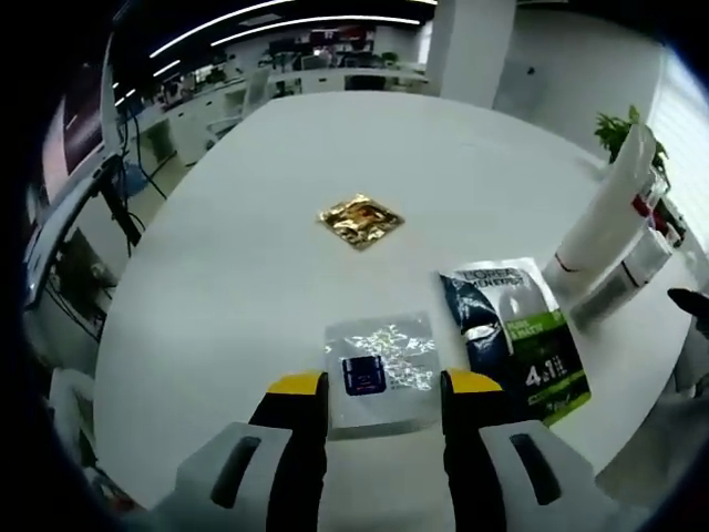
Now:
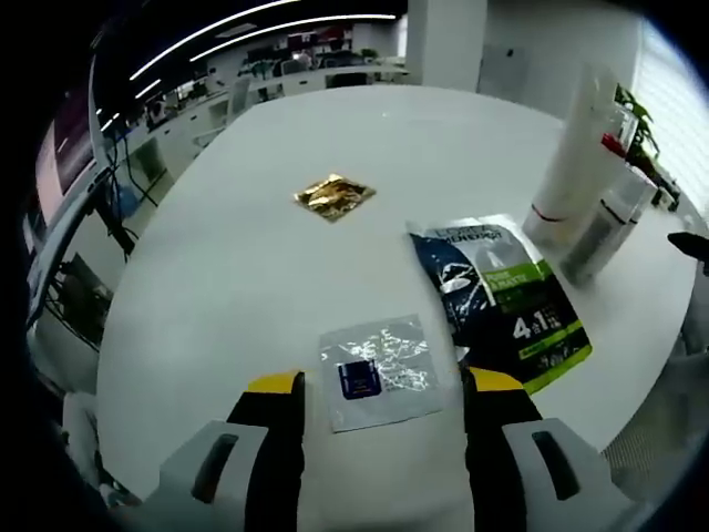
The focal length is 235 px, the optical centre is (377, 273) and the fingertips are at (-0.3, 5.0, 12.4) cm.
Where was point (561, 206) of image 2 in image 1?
[583, 259]
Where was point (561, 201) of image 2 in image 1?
[584, 254]
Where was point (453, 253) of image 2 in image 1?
[479, 298]
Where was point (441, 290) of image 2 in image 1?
[466, 336]
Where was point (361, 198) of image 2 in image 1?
[390, 227]
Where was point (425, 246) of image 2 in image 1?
[454, 290]
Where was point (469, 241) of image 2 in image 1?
[494, 286]
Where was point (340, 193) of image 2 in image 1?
[368, 218]
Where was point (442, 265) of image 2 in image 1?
[467, 309]
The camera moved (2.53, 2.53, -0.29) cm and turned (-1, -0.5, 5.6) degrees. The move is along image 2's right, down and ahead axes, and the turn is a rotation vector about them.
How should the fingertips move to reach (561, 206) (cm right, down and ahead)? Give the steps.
Match in image 1: (583, 259)
Lens distortion: too large to triangulate
Depth by eye ~ 15.4 cm
Right of the camera ~ 16.2 cm
Down from the camera ~ -5.9 cm
From the fingertips = (right, down, depth) - fingertips = (16.2, -5.9, 15.4) - (-0.3, 5.0, 12.4) = (16.5, -10.9, 3.0) cm
Between the fingers? no
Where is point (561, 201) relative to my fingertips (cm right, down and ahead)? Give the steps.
Match in image 1: (584, 254)
Lens distortion: too large to triangulate
Depth by eye ~ 15.0 cm
Right of the camera ~ 15.9 cm
Down from the camera ~ -6.2 cm
From the fingertips = (right, down, depth) - fingertips = (15.9, -6.2, 15.0) - (-0.3, 5.0, 12.4) = (16.2, -11.2, 2.6) cm
Between the fingers? no
